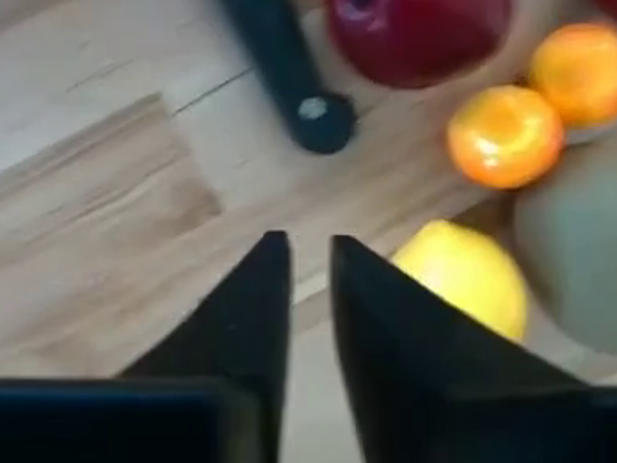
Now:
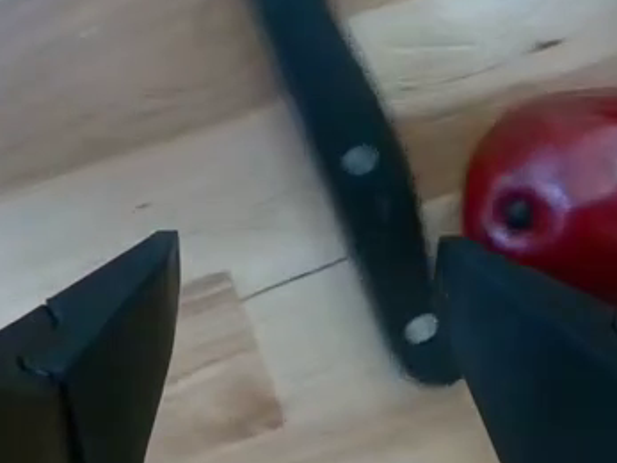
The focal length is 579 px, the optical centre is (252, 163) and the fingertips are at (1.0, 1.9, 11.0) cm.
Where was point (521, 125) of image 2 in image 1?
out of view
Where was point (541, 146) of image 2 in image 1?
out of view
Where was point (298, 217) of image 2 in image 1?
[207, 38]
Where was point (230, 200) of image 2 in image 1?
[151, 31]
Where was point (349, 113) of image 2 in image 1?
out of view
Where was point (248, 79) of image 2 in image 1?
out of view
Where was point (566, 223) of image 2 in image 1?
out of view
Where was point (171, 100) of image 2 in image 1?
out of view
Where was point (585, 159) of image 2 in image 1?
out of view
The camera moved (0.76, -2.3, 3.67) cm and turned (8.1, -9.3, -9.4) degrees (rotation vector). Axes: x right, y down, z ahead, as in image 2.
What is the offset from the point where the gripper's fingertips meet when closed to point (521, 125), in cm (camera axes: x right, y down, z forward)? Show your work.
Same point in image 1: out of view, so can't triangulate
Estimated depth ~ 11.4 cm
Right of the camera = (x - centre x) * depth / focal length = (521 - 252) * 11.4 / 579 = 5.3 cm
Down from the camera = (y - centre y) * depth / focal length = (125 - 163) * 11.4 / 579 = -0.7 cm
Offset = (right, down, depth) - fingertips = (5.3, -0.7, 11.4) - (1.0, 1.9, 11.0) = (4.3, -2.6, 0.4) cm
Between the fingers? no
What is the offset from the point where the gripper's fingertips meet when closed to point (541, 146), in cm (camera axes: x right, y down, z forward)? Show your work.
Same point in image 1: out of view, so can't triangulate
Estimated depth ~ 10.9 cm
Right of the camera = (x - centre x) * depth / focal length = (541 - 252) * 10.9 / 579 = 5.4 cm
Down from the camera = (y - centre y) * depth / focal length = (146 - 163) * 10.9 / 579 = -0.3 cm
Offset = (right, down, depth) - fingertips = (5.4, -0.3, 10.9) - (1.0, 1.9, 11.0) = (4.4, -2.2, -0.1) cm
Between the fingers? no
